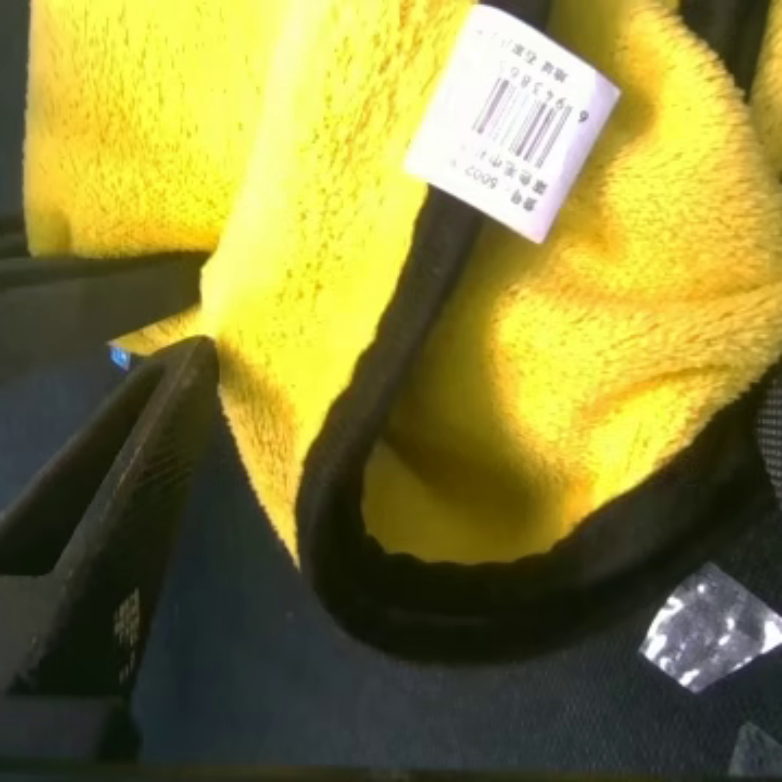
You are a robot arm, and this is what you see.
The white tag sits 94 mm from the camera.
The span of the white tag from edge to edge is 22 mm.
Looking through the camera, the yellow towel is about 129 mm away.
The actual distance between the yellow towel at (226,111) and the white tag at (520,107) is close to 62 mm.
